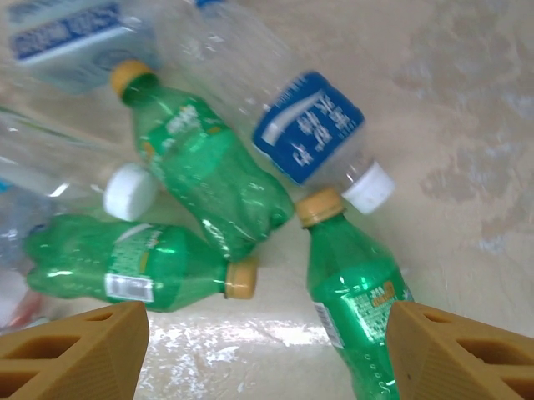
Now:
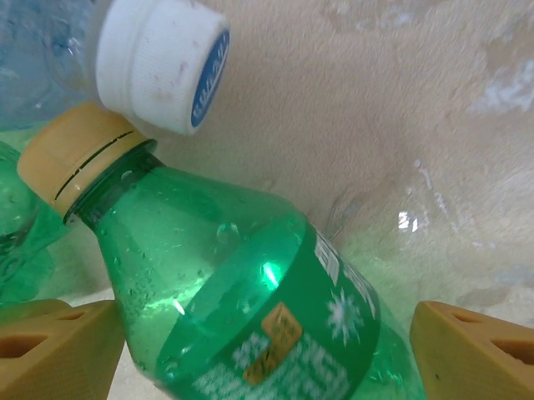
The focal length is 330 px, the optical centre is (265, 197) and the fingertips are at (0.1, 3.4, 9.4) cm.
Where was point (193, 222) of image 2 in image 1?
[357, 245]
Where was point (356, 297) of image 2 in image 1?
[410, 296]
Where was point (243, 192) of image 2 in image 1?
[377, 241]
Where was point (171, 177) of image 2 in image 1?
[349, 226]
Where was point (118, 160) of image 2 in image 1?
[334, 214]
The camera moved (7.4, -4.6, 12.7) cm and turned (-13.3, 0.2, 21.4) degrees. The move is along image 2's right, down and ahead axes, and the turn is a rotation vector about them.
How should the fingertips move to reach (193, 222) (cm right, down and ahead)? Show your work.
In image 1: (357, 245)
Lens distortion: small
Corrected for the turn = (357, 245) rotated by (13.3, -0.2, -21.4) degrees = (353, 133)
Shift in x = 353 - 193 = 160 px
Pixels from centre = 353 - 265 = 88 px
Depth = (focal length * move right - pixels from centre * move ahead) / shift = (330 * 7.4 - 88 * 12.7) / 160 = (2442 - 1117.6) / 160 = 1324.4 / 160 = 8.3 cm
Right of the camera = (x - centre x) * depth / focal length = (193 - 265) * 8.3 / 330 = -1.8 cm
Down from the camera = (y - centre y) * depth / focal length = (222 - 197) * 8.3 / 330 = 0.6 cm
From the fingertips = (right, down, depth) - fingertips = (-1.8, 0.6, 8.3) - (0.1, 3.4, 9.4) = (-1.9, -2.8, -1.1) cm
Between the fingers? no
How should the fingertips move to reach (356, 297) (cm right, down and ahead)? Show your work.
In image 1: (410, 296)
Lens distortion: small
Corrected for the turn = (410, 296) rotated by (13.3, -0.2, -21.4) degrees = (417, 161)
Shift in y = 161 - 297 = -136 px
Pixels from centre = 161 - 197 = -36 px
Depth = (focal length * move down - pixels from centre * move ahead) / shift = (330 * (-4.6) - (-36) * 12.7) / (-136) = (-1518 - (-457.2)) / (-136) = -1060.8 / (-136) = 7.8 cm
Right of the camera = (x - centre x) * depth / focal length = (356 - 265) * 7.8 / 330 = 2.2 cm
Down from the camera = (y - centre y) * depth / focal length = (297 - 197) * 7.8 / 330 = 2.4 cm
From the fingertips = (right, down, depth) - fingertips = (2.2, 2.4, 7.8) - (0.1, 3.4, 9.4) = (2.1, -1.0, -1.6) cm
Between the fingers? maybe
